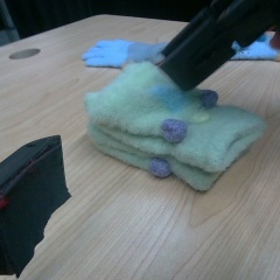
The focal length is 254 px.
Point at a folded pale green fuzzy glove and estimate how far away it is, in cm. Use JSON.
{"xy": [181, 125], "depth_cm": 15.4}
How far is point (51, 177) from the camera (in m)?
0.085
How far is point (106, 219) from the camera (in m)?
0.151
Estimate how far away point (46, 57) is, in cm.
39.0
